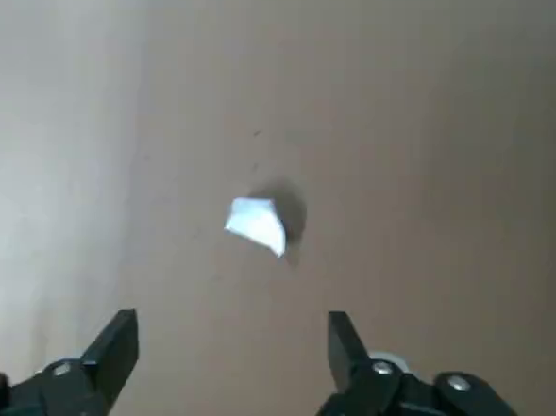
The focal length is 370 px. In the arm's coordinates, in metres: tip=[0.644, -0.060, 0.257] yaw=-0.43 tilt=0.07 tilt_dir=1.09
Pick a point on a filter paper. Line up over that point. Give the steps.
Filter paper: at (256, 224)
Where the gripper would land: (247, 230)
Gap right in the image ≈ 0.009 m
Gap up in the image ≈ 0.006 m
Image right, in the arm's axes = (cos(yaw), sin(yaw)) = (cos(-0.43), sin(-0.43)) = (0.909, -0.417)
Image up, in the arm's axes = (-sin(yaw), cos(yaw)) = (0.417, 0.909)
Move = gap right * image right + gap up * image up = 0.009 * (0.909, -0.417) + 0.006 * (0.417, 0.909) = (0.011, 0.002) m
Goal = tip + move = (0.644, -0.060) + (0.011, 0.002) = (0.655, -0.058) m
Length of the move = sqrt(0.011^2 + 0.002^2) = 0.011 m
Lined up before moving (within 0.02 m)? 0.011 < 0.02, so yes
